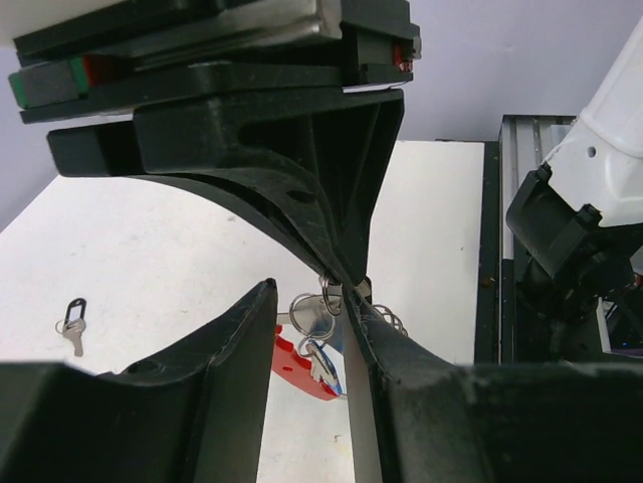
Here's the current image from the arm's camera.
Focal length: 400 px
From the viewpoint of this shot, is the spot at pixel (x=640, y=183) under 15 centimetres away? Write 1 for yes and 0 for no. 0
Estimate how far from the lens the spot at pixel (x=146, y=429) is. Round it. Looks like 5 centimetres.
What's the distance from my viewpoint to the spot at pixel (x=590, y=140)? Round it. Its depth is about 25 centimetres.
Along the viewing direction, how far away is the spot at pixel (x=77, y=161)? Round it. 8 centimetres or so.
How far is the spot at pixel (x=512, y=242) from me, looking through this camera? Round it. About 44 centimetres.
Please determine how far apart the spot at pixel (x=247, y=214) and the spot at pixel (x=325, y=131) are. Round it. The distance is about 4 centimetres.
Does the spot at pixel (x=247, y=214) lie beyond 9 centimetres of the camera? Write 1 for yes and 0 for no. 1
